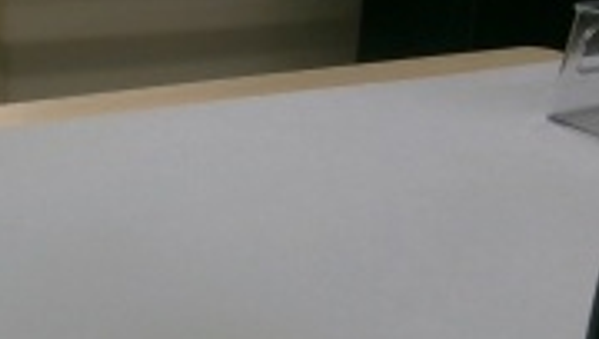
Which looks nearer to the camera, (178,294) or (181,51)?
(178,294)

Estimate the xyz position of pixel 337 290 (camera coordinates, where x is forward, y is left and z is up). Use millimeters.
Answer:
(292, -14, -49)

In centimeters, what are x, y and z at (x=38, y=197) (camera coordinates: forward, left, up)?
(33.2, 12.5, -1.3)

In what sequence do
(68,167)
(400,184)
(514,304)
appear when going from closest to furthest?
(514,304), (68,167), (400,184)

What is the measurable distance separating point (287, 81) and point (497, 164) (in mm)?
221

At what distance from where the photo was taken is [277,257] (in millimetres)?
310

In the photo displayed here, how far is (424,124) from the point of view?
484 millimetres

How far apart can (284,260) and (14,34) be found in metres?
1.343

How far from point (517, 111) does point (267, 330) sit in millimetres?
320

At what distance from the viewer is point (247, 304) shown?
27.5 cm

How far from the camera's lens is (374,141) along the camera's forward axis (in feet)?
1.465

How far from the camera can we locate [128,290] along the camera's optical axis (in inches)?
10.71

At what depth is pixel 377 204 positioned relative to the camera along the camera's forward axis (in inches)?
14.52

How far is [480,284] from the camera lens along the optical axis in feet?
1.024

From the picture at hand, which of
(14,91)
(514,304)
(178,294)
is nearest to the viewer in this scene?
(178,294)

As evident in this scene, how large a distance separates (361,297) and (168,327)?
0.079 metres

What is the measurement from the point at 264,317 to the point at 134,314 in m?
0.049

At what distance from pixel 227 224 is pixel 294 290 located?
0.189 ft

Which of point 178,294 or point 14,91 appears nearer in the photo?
point 178,294

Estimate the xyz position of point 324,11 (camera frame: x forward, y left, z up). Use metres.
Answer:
(1.989, -0.054, 0.409)

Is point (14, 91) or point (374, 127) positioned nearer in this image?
point (374, 127)

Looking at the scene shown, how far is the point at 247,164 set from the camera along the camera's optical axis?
1.298 ft

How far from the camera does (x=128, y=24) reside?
1.634 m
